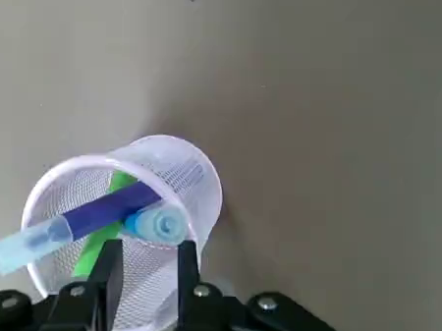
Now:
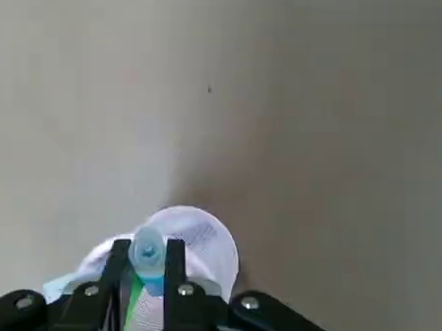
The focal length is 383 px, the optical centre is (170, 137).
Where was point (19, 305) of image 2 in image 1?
on the gripper
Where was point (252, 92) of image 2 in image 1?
out of view
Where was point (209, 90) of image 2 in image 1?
out of view
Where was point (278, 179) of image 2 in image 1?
[277, 101]
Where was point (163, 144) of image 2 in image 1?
[141, 65]
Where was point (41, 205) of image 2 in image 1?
[8, 142]
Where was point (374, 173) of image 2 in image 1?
[395, 90]
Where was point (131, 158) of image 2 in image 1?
[104, 83]
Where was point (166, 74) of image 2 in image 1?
out of view
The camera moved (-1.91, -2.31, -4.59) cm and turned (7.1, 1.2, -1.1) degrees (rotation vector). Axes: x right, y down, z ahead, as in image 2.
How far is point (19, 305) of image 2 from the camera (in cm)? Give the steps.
Match in image 1: it moves with the camera, so can't triangulate
Depth ≈ 10.1 cm
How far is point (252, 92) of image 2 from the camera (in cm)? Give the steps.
Match in image 1: out of view, so can't triangulate
Depth ≈ 29.0 cm
